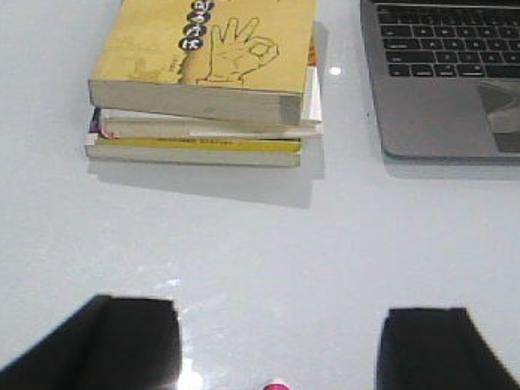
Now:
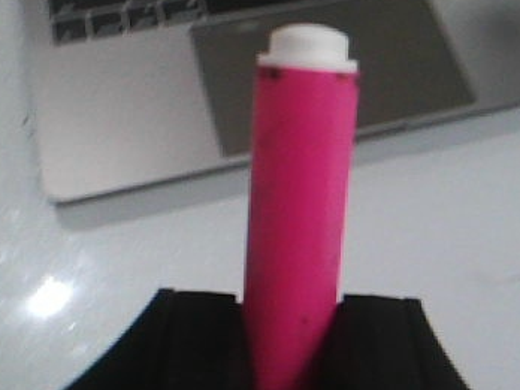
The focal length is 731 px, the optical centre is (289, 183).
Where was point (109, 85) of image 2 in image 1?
[423, 103]
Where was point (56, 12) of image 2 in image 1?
[390, 60]
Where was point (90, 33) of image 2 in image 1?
[411, 74]
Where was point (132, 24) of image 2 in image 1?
[438, 74]
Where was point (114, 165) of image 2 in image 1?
[426, 144]
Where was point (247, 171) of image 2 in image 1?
[510, 168]
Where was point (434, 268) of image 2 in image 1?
out of view
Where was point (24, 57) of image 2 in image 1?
[365, 83]
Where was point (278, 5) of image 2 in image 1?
out of view
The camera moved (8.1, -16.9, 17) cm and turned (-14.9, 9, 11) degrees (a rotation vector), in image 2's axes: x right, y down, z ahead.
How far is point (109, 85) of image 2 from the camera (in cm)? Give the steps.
Same point in image 1: (423, 103)
Lens distortion: small
With the camera's turn undone = (423, 103) rotated by (14.9, -9, -11) degrees = (274, -111)
Disparity in y = -111 - 85 = -196 px
Pixels from centre = -111 - 183 = -294 px
Depth = (focal length · move down - pixels from centre · move ahead) / disparity = (731 · (-16.9) - (-294) · 17) / (-196) = (-12353.9 - (-4998)) / (-196) = -7355.9 / (-196) = 37.5 cm
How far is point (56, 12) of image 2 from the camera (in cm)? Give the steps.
Same point in image 1: (390, 60)
Lens distortion: small
With the camera's turn undone = (390, 60) rotated by (14.9, -9, -11) degrees = (232, -154)
Disparity in x = 232 - 56 = 176 px
Pixels from centre = 232 - 289 = -57 px
Depth = (focal length · move right - pixels from centre · move ahead) / disparity = (731 · 8.1 - (-57) · 17) / 176 = (5921.1 - (-969)) / 176 = 6890.1 / 176 = 39.1 cm
